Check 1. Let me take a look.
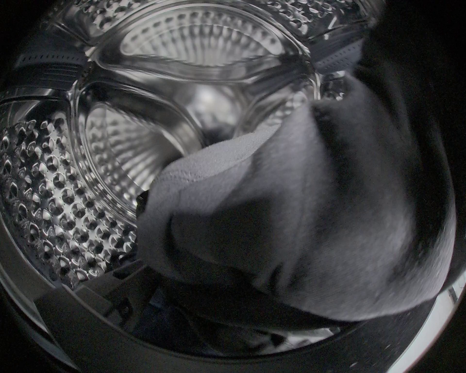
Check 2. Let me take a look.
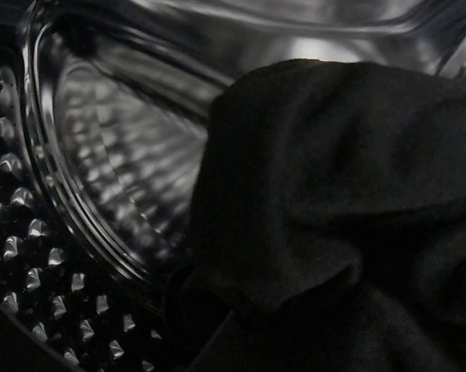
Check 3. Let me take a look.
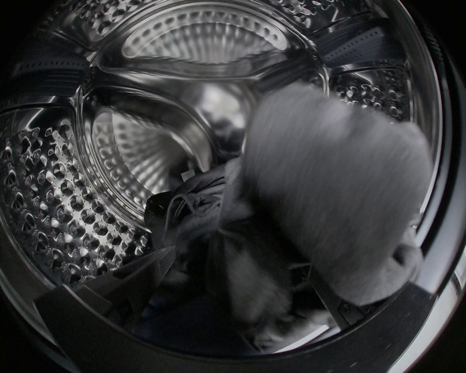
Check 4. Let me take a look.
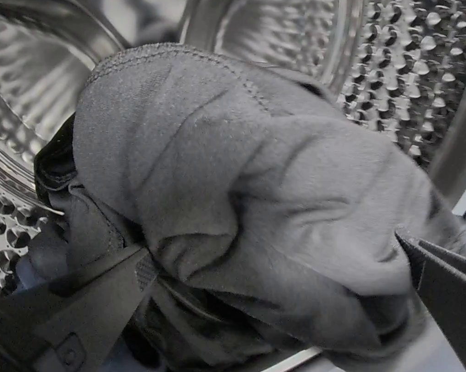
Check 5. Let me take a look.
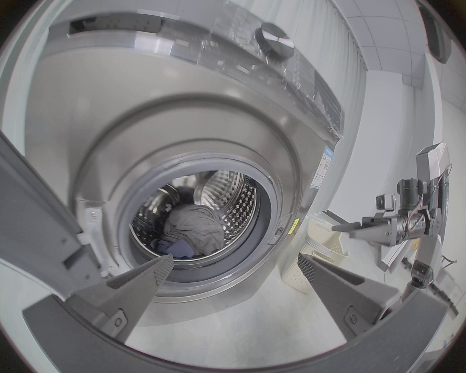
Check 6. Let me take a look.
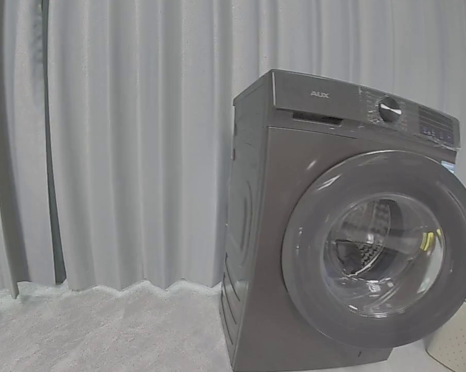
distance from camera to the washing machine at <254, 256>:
64 cm
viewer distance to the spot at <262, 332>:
68 cm
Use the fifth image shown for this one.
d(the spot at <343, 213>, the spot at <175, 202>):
252 cm
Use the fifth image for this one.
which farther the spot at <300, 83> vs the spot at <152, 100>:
the spot at <300, 83>
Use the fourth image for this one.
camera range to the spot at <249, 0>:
18 cm
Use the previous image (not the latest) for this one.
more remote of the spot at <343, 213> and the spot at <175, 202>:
the spot at <343, 213>
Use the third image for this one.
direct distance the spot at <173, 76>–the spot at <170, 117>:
6 cm
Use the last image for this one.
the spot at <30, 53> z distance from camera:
84 cm
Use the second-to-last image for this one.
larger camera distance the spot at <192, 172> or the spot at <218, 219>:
the spot at <218, 219>
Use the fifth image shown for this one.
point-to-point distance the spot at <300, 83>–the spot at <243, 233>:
37 cm
